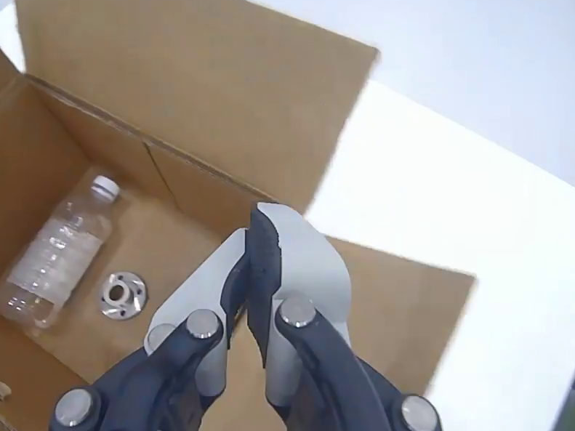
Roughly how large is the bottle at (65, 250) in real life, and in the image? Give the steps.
True span ≈ 18.5 cm
Edges: (14, 320), (115, 183)
Apparent span = √((115 - 14)² + (320 - 183)²) = 170 px
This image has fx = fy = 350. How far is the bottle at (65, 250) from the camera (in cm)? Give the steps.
Depth = focal length × true span / apparent span = 350 × 18.5 / 170 = 38.1 cm
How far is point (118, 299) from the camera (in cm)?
40.9
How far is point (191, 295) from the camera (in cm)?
9.9
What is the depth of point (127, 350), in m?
0.39
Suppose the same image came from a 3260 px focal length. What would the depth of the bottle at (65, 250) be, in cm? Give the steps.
Depth = focal length × true span / apparent span = 3260 × 18.5 / 170 = 354.8 cm
